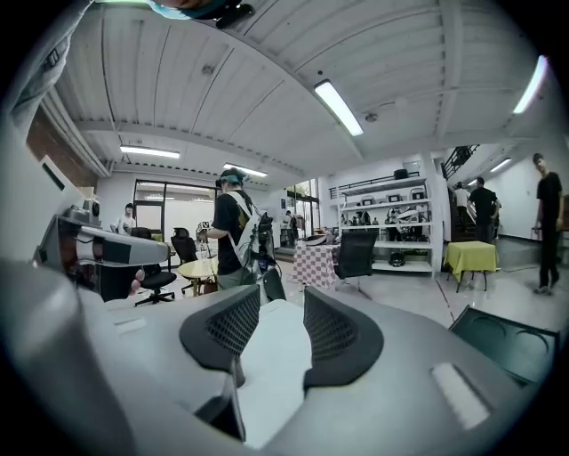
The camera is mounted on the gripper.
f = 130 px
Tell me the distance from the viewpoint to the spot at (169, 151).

roughly 193 centimeters

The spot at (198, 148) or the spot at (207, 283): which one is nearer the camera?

the spot at (207, 283)

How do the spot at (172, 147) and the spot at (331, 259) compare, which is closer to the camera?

the spot at (331, 259)

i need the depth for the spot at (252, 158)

roughly 303 centimeters

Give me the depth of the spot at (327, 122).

roughly 203 centimeters

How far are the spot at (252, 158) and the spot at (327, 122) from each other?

roughly 186 centimeters

